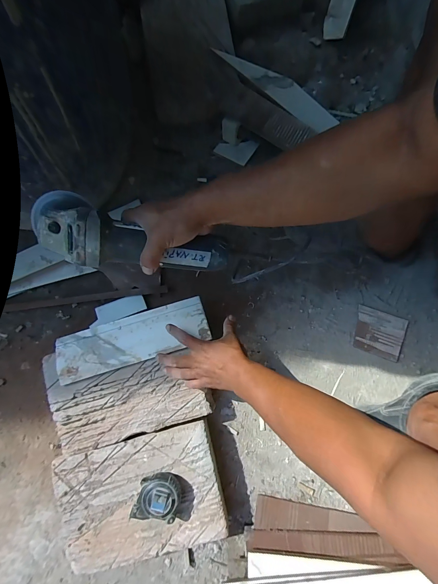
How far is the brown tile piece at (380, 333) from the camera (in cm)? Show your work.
Edge pixels: (355, 326), (403, 342)
True span ≈ 10.6 cm
Span in pixels = √((403 − 355)² + (342 − 326)²) = 51 px
Focal length ≈ 290 px
Depth = focal length × true span ÷ span in pixels = 290 × 10.6 ÷ 51 = 60.3 cm
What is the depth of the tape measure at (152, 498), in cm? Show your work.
Edge pixels: (135, 503), (181, 503)
True span ≈ 8.2 cm
Span in pixels = 181 − 135 = 46 px
Depth = focal length × true span ÷ span in pixels = 290 × 8.2 ÷ 46 = 51.7 cm
